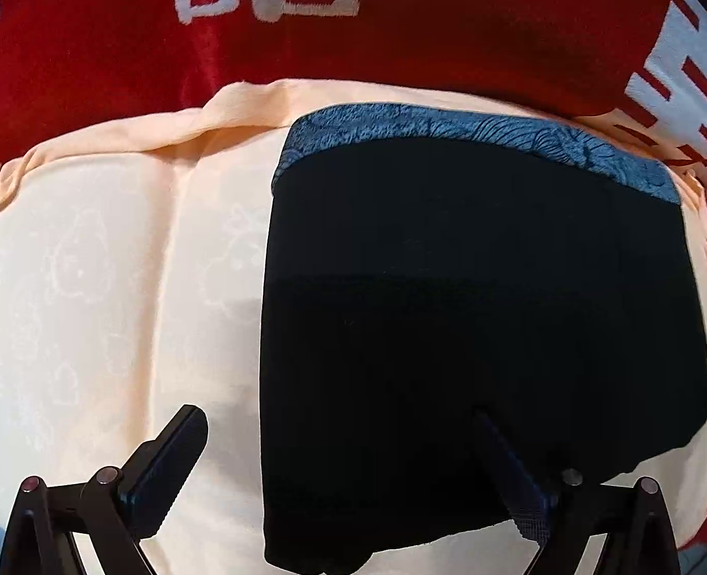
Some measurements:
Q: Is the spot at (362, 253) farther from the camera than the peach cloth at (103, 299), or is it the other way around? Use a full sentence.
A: Between the spot at (362, 253) and the peach cloth at (103, 299), the more distant from the lens is the peach cloth at (103, 299).
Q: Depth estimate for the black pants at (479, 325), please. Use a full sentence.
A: Seen from the camera, the black pants at (479, 325) lie at a depth of 4.0 inches.
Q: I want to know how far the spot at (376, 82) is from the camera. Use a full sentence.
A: Seen from the camera, the spot at (376, 82) lies at a depth of 8.5 inches.
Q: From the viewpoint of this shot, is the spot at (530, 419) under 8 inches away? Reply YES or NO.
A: YES
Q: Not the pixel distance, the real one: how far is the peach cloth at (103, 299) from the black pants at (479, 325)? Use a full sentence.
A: The segment joining the peach cloth at (103, 299) and the black pants at (479, 325) has a length of 9.7 inches.
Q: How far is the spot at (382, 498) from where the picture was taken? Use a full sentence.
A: The spot at (382, 498) lies at roughly 3.5 inches from the camera.
